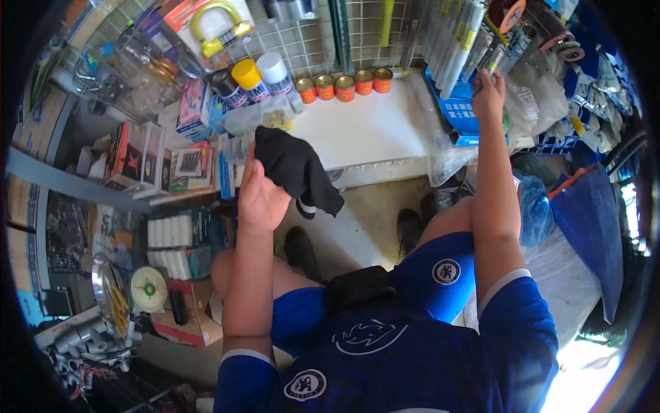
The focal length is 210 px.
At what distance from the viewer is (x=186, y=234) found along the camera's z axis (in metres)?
0.52

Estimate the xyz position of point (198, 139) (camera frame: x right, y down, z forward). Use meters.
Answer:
(-0.434, -0.204, 0.577)

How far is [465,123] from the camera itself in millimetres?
493

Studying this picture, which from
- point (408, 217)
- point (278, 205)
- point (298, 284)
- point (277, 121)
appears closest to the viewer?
point (278, 205)

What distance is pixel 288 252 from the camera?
857mm

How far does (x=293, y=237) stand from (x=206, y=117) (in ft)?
1.97

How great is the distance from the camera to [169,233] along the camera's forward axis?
509 mm

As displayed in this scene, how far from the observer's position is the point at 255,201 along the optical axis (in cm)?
29.5

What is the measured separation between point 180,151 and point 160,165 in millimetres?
101

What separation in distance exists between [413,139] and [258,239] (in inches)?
19.09

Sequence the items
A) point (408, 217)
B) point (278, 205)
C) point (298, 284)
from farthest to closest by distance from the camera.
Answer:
point (408, 217)
point (298, 284)
point (278, 205)

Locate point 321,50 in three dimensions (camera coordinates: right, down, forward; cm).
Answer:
(-2.6, -42.0, 48.0)

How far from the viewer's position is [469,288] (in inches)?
14.74

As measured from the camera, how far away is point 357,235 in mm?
904

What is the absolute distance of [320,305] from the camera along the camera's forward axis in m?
0.45

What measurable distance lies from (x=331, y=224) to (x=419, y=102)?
0.62m

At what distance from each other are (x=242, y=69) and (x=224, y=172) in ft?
0.98

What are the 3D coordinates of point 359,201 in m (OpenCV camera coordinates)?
(0.124, -0.002, 0.912)

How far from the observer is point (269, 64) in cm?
41.4

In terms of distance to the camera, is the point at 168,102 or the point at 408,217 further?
the point at 408,217

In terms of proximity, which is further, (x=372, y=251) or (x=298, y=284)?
(x=372, y=251)

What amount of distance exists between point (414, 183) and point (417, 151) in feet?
1.06
